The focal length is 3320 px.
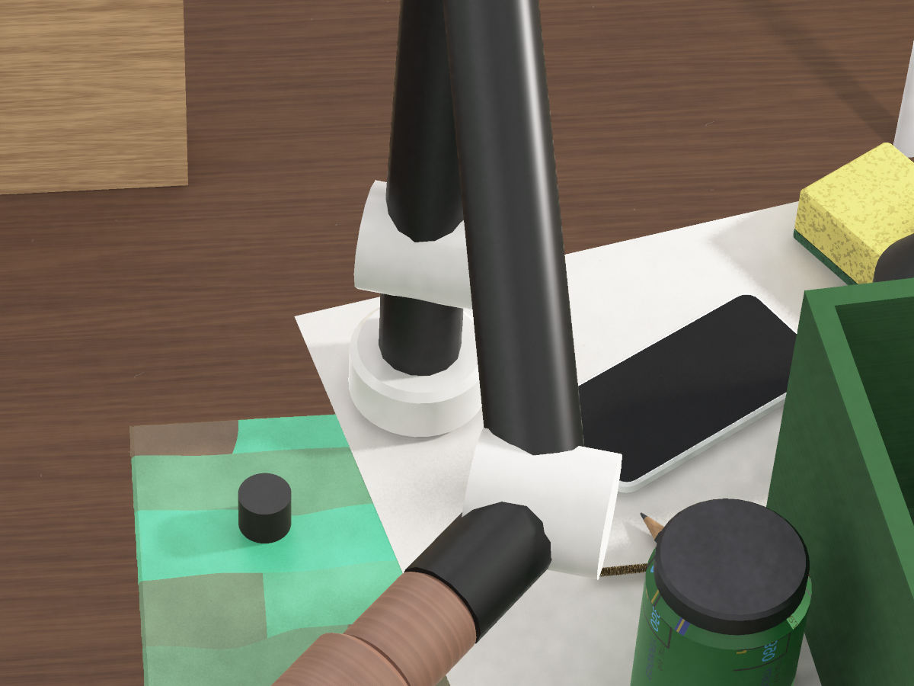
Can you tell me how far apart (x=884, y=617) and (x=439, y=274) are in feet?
0.97

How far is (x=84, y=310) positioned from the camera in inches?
119.23

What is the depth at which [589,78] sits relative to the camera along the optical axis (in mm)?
3261

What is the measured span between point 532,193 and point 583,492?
13.5 centimetres

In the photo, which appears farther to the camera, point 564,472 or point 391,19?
point 391,19

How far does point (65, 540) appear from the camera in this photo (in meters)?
2.85

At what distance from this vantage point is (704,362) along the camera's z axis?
178.0cm

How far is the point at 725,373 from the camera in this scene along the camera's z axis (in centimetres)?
177.6

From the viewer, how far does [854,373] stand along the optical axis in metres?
1.56

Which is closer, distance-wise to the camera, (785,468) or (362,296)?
(785,468)

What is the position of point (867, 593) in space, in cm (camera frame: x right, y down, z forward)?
(19.2, 11.7, 154.8)

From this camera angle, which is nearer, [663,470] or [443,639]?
[443,639]

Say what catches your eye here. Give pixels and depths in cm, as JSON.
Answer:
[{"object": "jar", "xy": [723, 599], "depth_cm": 152.4}]

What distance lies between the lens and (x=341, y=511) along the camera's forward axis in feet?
5.62

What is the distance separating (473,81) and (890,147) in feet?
1.50

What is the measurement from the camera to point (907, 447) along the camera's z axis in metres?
1.69

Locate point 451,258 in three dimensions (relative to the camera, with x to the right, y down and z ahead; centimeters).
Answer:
(-0.3, -4.2, 165.8)

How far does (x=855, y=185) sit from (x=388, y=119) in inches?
55.64
